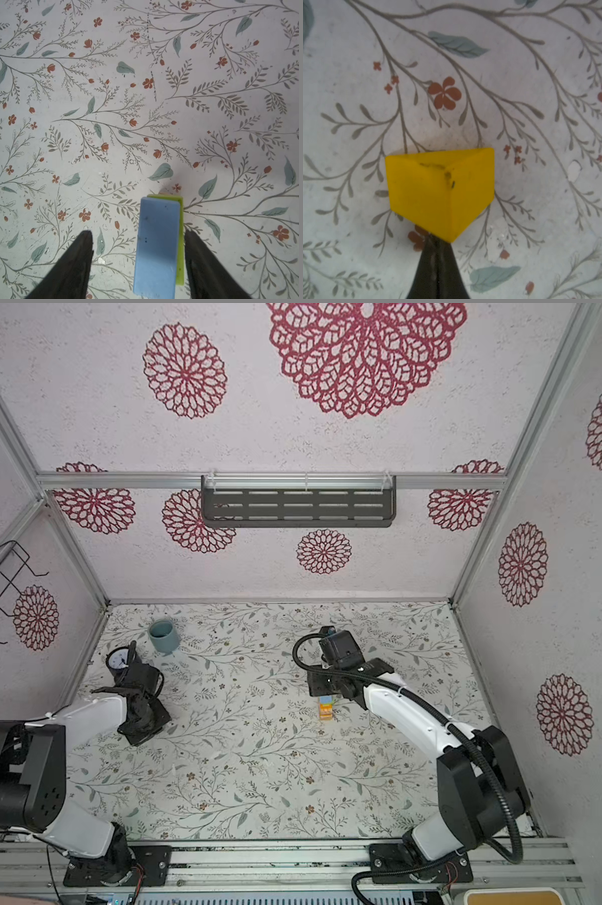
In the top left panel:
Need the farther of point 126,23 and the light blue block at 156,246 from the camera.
It's point 126,23.
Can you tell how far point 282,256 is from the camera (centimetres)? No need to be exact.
Looks like 20 cm.
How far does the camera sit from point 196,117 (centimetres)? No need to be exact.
It's about 24 cm away.
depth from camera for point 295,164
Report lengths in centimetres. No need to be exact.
I'd say 22 cm.
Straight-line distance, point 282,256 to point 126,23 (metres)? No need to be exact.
I get 0.37 m.
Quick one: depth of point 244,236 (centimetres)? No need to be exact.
Its depth is about 21 cm.
